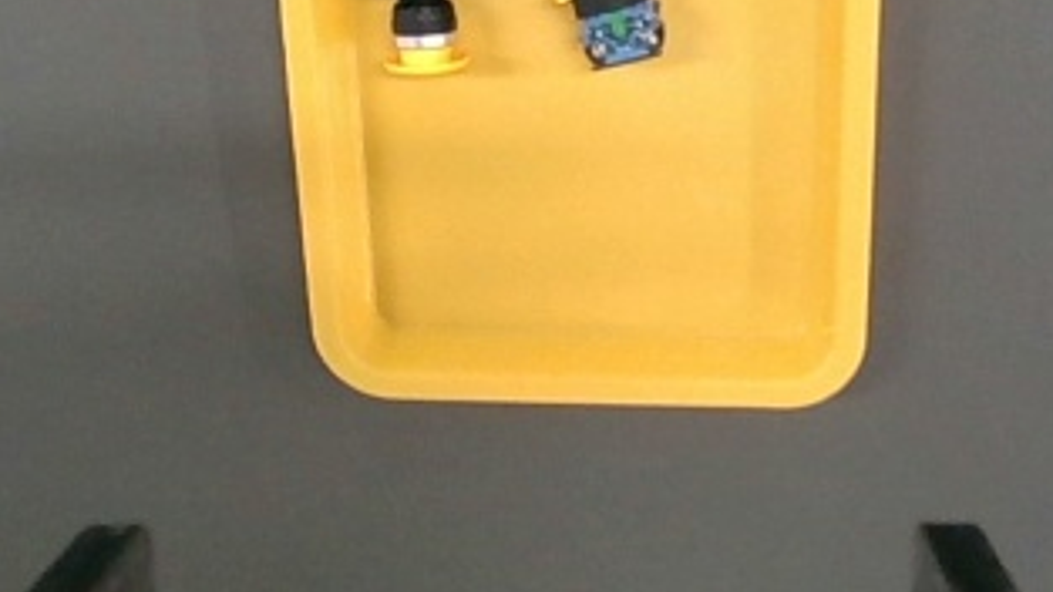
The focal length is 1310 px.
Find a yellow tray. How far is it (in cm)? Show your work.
Pixel: (553, 227)
Edge pixels: (287, 42), (876, 42)
Size in pixels = 876 − 287 = 589 px
Real size ≈ 26.4 cm
Depth = focal length × real size / size in pixels = 1310 × 26.4 / 589 = 58.7 cm
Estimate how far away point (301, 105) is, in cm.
60.5
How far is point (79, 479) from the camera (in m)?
0.708
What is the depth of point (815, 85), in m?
0.604
